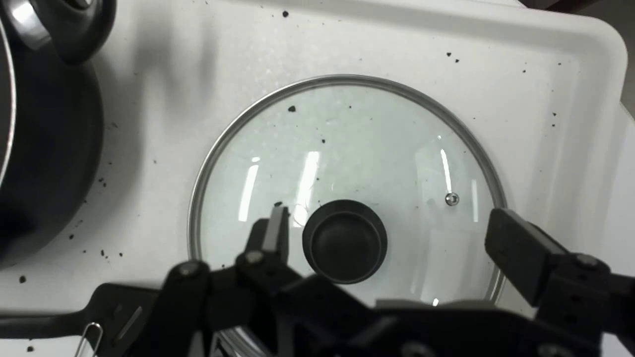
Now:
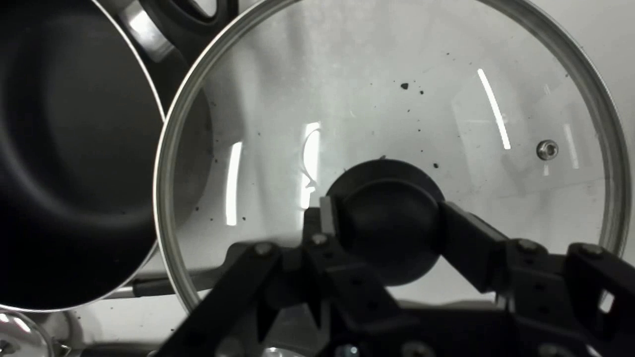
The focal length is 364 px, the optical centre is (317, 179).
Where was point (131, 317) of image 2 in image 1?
out of view
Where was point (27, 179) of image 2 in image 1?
out of view
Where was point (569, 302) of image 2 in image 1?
on the gripper
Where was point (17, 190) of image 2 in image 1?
out of view
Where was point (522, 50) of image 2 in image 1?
[419, 113]
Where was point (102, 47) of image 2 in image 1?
hidden
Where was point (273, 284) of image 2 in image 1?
on the gripper
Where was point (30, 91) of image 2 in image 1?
out of view
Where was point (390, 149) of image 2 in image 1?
[289, 194]
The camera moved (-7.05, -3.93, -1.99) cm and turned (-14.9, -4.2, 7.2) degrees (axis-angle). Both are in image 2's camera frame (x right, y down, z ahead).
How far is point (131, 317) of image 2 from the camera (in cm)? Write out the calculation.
In image 1: out of view, so can't triangulate
Depth by eye ≈ 40.7 cm
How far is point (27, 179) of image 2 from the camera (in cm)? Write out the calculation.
In image 1: out of view, so can't triangulate
Depth by eye ≈ 36.2 cm
